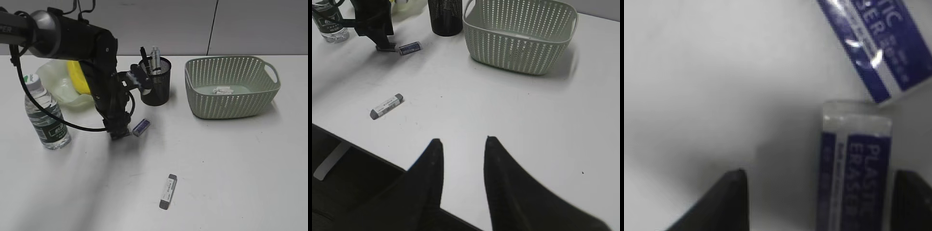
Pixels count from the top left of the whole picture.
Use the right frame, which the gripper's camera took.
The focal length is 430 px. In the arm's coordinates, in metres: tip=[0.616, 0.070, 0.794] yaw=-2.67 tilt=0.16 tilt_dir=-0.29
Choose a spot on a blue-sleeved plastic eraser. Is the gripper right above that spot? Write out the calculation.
Blue-sleeved plastic eraser: at (852, 194)
Going straight down, the gripper lands at: (821, 200)
Gap right in the image ≈ 0.009 m
Gap up in the image ≈ 0.003 m
Image right, in the arm's axes = (cos(yaw), sin(yaw)) = (cos(-2.67), sin(-2.67)) = (-0.891, -0.454)
Image up, in the arm's axes = (-sin(yaw), cos(yaw)) = (0.454, -0.891)
Move = gap right * image right + gap up * image up = 0.009 * (-0.891, -0.454) + 0.003 * (0.454, -0.891) = (-0.007, -0.007) m
Goal = tip + move = (0.616, 0.070) + (-0.007, -0.007) = (0.609, 0.063) m
Distance to move = sqrt((-0.007)^2 + (-0.007)^2) = 0.010 m
Lined up (within 0.02 m)? 0.010 < 0.02, so yes
